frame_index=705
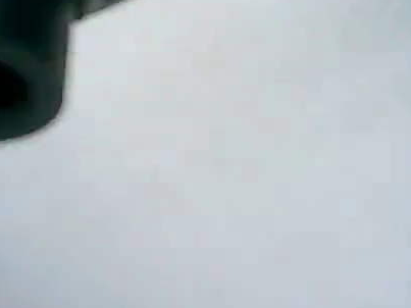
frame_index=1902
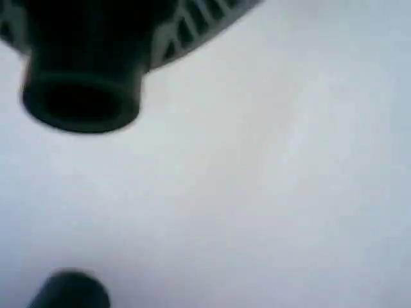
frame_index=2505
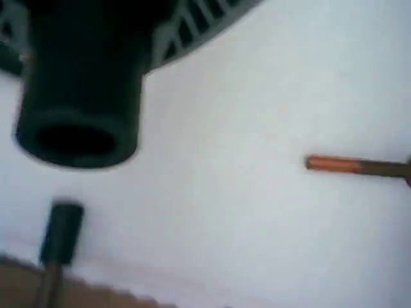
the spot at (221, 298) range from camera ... 11.3 inches
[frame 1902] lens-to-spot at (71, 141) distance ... 8.3 inches
